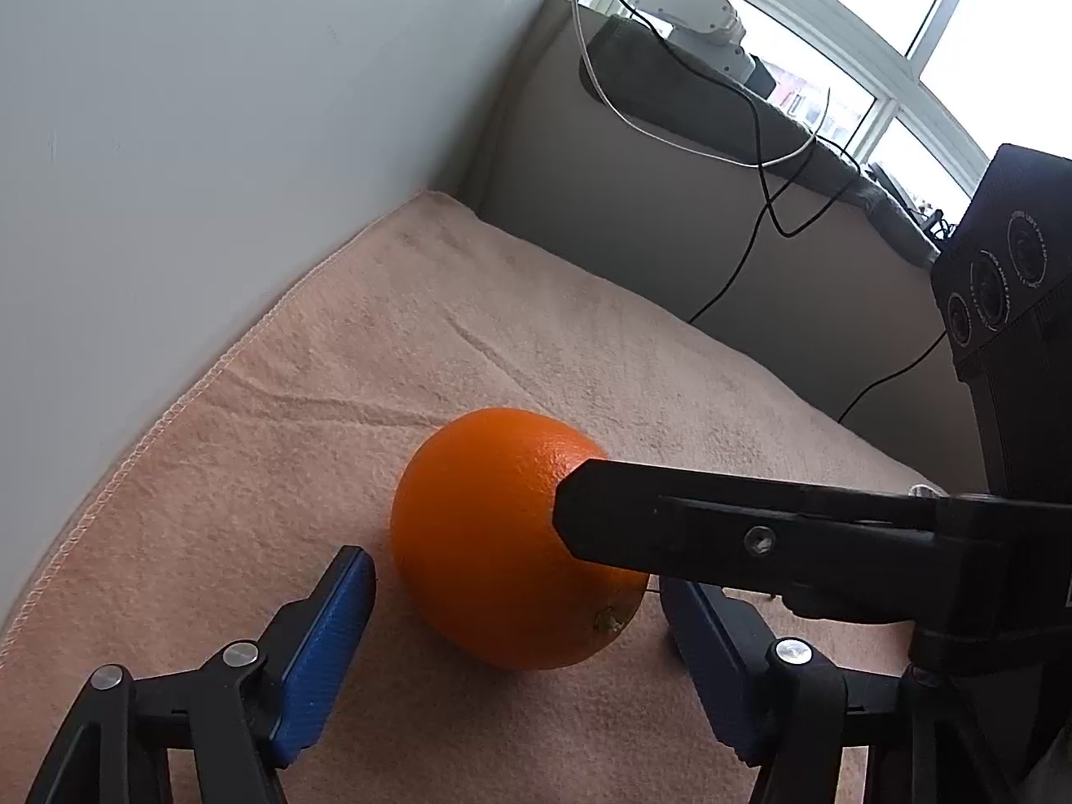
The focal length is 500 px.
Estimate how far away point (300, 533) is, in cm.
13.1
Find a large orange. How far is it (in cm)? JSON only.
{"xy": [486, 569], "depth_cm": 9.6}
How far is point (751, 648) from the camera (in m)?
0.073
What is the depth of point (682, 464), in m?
0.230
